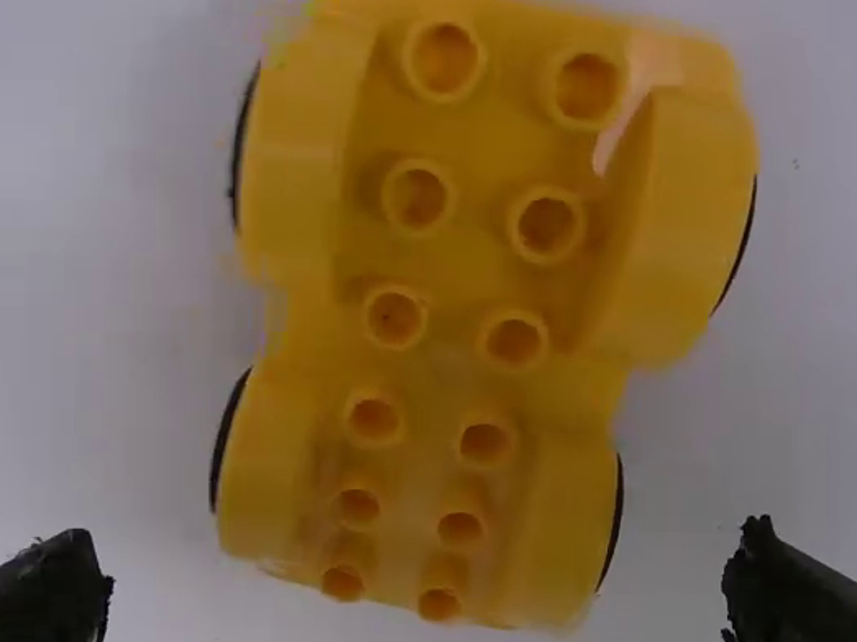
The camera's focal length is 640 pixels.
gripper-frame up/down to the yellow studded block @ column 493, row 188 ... 0.055 m up
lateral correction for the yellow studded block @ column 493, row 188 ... right
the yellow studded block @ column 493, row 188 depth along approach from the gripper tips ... 0.008 m
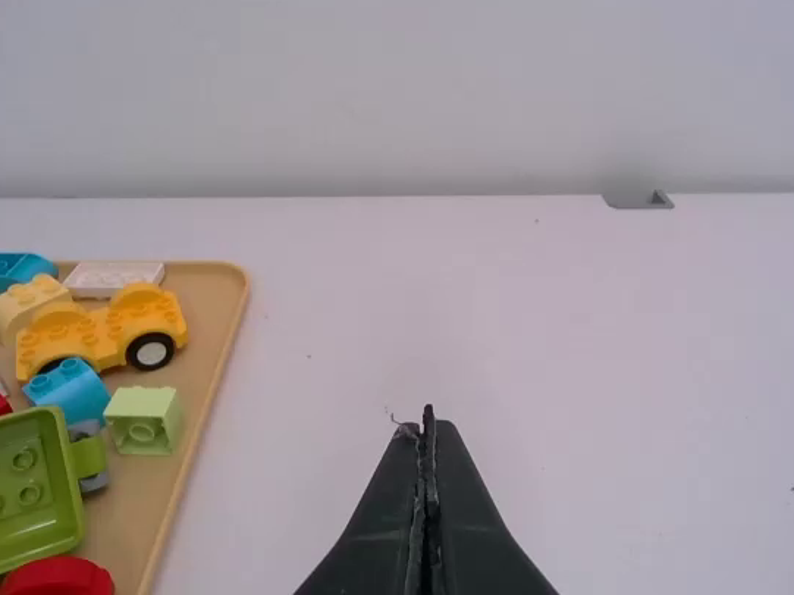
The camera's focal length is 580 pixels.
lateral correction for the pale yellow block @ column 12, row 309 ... left
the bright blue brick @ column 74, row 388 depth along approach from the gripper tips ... 0.173 m
